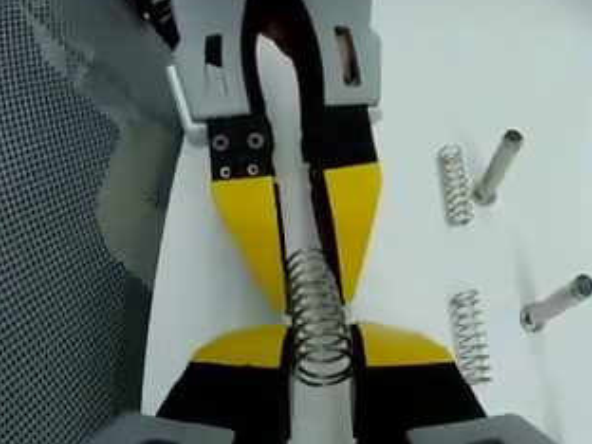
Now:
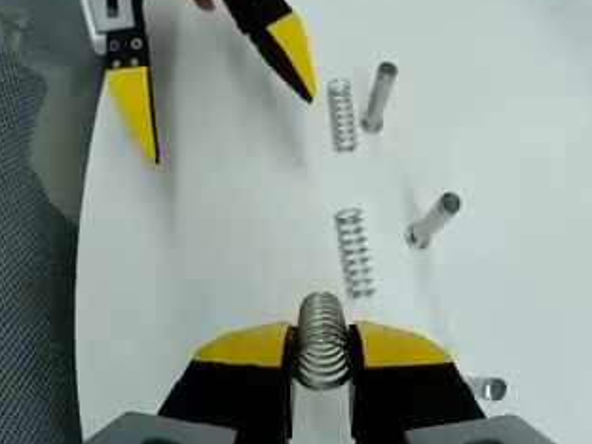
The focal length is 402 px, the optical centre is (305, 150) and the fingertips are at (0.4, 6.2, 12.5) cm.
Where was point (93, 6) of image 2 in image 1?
[185, 77]
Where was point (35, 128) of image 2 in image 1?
[104, 174]
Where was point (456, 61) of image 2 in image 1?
[564, 127]
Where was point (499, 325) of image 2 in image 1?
out of view
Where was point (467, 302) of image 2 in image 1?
[581, 387]
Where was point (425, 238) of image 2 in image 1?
[541, 320]
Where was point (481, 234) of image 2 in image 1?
out of view
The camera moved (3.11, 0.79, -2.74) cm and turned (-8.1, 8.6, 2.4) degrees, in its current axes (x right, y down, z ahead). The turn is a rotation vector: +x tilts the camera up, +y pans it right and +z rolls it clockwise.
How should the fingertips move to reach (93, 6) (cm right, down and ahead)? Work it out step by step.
In image 1: (185, 77)
Lens distortion: too large to triangulate
Depth: about 17.6 cm
Right of the camera: about -10.9 cm
Down from the camera: about -7.4 cm
Offset = (right, down, depth) - fingertips = (-10.9, -7.4, 17.6) - (0.4, 6.2, 12.5) = (-11.3, -13.6, 5.1) cm
Would the fingertips close on that exact spot? no
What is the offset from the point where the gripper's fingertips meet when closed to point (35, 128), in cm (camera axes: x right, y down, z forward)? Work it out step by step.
In image 1: (104, 174)
Lens distortion: too large to triangulate
Depth: about 24.0 cm
Right of the camera: about -19.3 cm
Down from the camera: about -1.6 cm
Offset = (right, down, depth) - fingertips = (-19.3, -1.6, 24.0) - (0.4, 6.2, 12.5) = (-19.7, -7.8, 11.5) cm
Would the fingertips close on that exact spot? no
